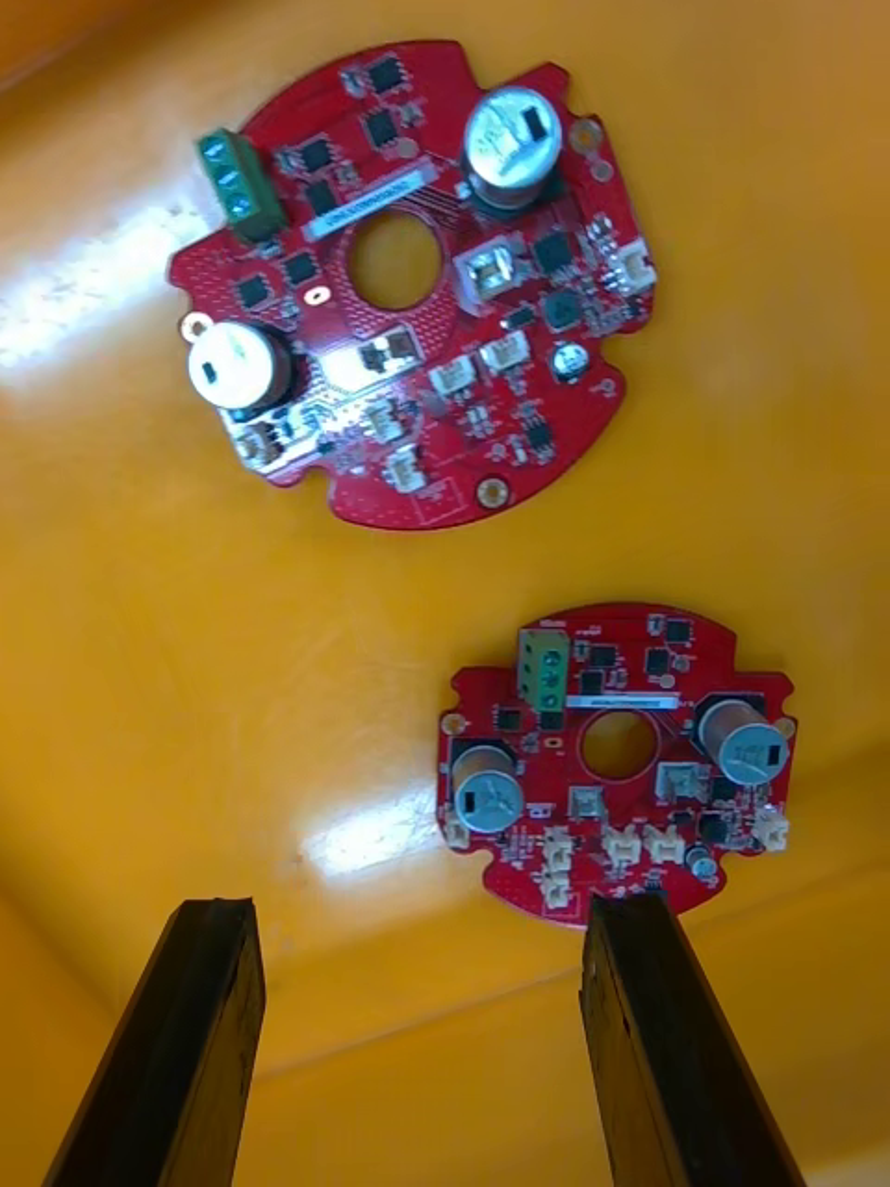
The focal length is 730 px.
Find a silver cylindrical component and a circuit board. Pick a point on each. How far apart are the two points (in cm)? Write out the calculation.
Silver cylindrical component: at (508, 145), depth ~ 12.1 cm
Circuit board: at (508, 368), depth ~ 14.3 cm
Difference across the image ~ 3.2 cm
Depth difference = 14.3 - 12.1 = 2.2 cm
Distance = sqrt(difference across the image**2 + depth difference**2) = sqrt(3.2**2 + 2.2**2) = 3.9 cm
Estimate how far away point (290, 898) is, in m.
0.213
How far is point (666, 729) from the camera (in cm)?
18.5
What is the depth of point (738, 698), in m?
0.181
